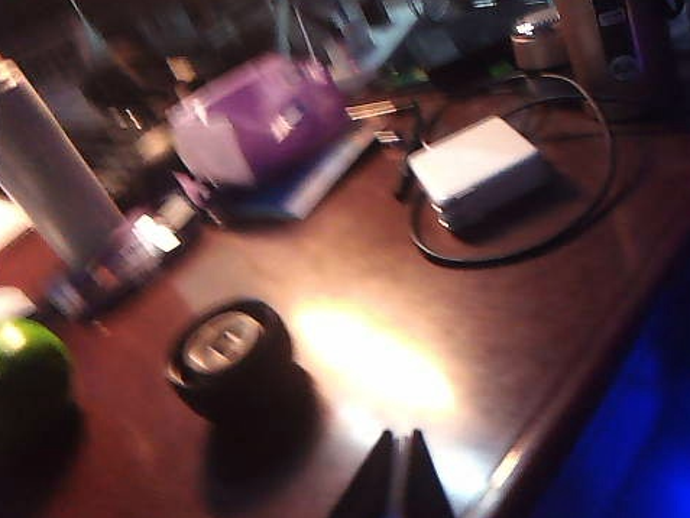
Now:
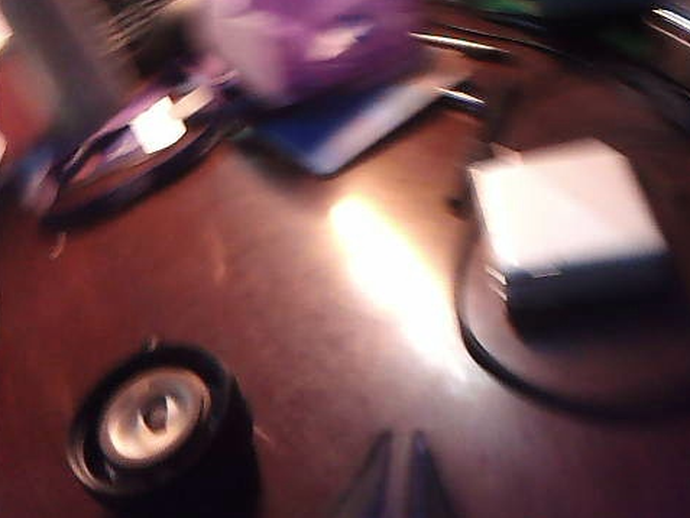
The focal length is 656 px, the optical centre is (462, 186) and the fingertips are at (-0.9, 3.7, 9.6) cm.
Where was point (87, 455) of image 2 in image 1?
[179, 371]
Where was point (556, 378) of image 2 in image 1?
[496, 251]
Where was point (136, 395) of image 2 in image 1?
[205, 337]
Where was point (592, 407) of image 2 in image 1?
[521, 255]
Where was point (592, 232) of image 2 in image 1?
[491, 161]
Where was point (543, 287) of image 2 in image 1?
[467, 205]
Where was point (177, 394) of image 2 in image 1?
[235, 330]
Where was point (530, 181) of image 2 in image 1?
[445, 152]
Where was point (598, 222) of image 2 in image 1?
[494, 154]
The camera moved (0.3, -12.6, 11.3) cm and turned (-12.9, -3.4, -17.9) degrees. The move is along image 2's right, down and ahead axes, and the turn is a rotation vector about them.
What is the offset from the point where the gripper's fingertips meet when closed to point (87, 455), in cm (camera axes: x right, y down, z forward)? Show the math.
Same point in image 1: (179, 371)
Lens distortion: small
With the camera's turn undone = (179, 371) rotated by (12.9, 3.4, 17.9) degrees = (211, 134)
Disparity in y = 134 - 455 = -321 px
Pixels from centre = 134 - 186 = -52 px
Depth = (focal length * move down - pixels from centre * move ahead) / disparity = (656 * (-12.6) - (-52) * 11.3) / (-321) = (-8265.6 - (-587.6)) / (-321) = -7678 / (-321) = 23.9 cm
Right of the camera = (x - centre x) * depth / focal length = (87 - 462) * 23.9 / 656 = -13.7 cm
Down from the camera = (y - centre y) * depth / focal length = (455 - 186) * 23.9 / 656 = 9.8 cm
Offset = (right, down, depth) - fingertips = (-13.7, 9.8, 23.9) - (-0.9, 3.7, 9.6) = (-12.8, 6.1, 14.3) cm
If I closed now, would that point be between the fingertips? no
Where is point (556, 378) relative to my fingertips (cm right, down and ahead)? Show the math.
Same point in image 1: (496, 251)
Lens distortion: small
With the camera's turn undone = (496, 251) rotated by (12.9, 3.4, 17.9) degrees = (536, 118)
Disparity in y = 118 - 378 = -260 px
Pixels from centre = 118 - 186 = -68 px
Depth = (focal length * move down - pixels from centre * move ahead) / disparity = (656 * (-12.6) - (-68) * 11.3) / (-260) = (-8265.6 - (-768.4)) / (-260) = -7497.2 / (-260) = 28.8 cm
Right of the camera = (x - centre x) * depth / focal length = (556 - 462) * 28.8 / 656 = 4.1 cm
Down from the camera = (y - centre y) * depth / focal length = (378 - 186) * 28.8 / 656 = 8.4 cm
Offset = (right, down, depth) - fingertips = (4.1, 8.4, 28.8) - (-0.9, 3.7, 9.6) = (5.0, 4.7, 19.2) cm
If I closed now, would that point be between the fingertips? no
